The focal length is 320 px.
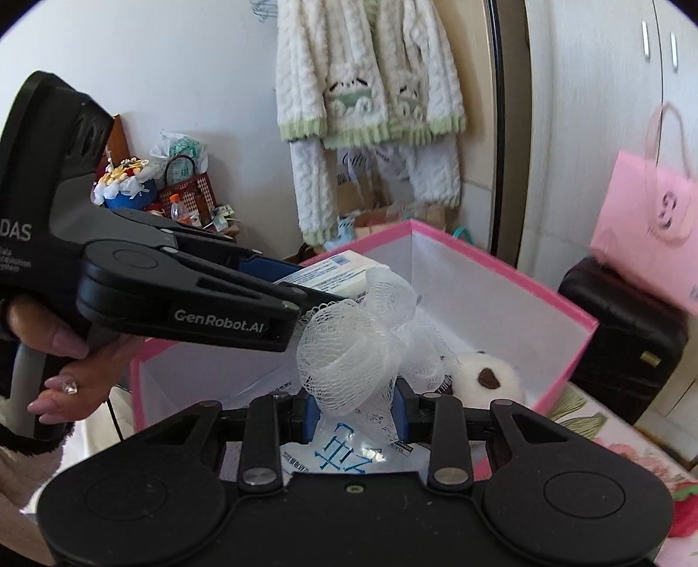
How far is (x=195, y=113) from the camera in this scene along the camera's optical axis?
40.39 inches

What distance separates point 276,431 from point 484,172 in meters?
1.122

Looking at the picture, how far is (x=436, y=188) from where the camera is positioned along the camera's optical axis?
106.2cm

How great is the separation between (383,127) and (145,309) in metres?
0.853

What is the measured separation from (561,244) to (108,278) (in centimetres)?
96.7

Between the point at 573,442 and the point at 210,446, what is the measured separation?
9.0 cm

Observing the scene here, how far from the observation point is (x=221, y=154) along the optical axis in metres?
1.183

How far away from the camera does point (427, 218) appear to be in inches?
41.20

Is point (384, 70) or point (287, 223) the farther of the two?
point (287, 223)

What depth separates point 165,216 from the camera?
1027 millimetres

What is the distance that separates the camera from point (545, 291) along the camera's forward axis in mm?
211

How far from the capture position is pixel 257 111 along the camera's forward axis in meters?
1.153

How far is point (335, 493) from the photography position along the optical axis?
52 millimetres

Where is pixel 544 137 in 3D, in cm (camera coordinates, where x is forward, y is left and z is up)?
(64.7, -49.2, 44.5)

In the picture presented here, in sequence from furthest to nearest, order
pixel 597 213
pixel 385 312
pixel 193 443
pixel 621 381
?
pixel 597 213 > pixel 621 381 > pixel 385 312 > pixel 193 443

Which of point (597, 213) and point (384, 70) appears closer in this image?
point (597, 213)

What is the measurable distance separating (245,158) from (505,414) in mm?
1444

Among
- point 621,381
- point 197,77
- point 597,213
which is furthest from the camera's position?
point 197,77

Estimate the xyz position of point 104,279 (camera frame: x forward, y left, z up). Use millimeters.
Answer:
(75, 73, 9)

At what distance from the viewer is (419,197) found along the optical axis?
3.637 ft

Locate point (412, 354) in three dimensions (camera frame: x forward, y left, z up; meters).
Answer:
(0.140, -0.026, -0.020)

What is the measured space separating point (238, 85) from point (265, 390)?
130.6cm

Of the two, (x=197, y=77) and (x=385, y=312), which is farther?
(x=197, y=77)
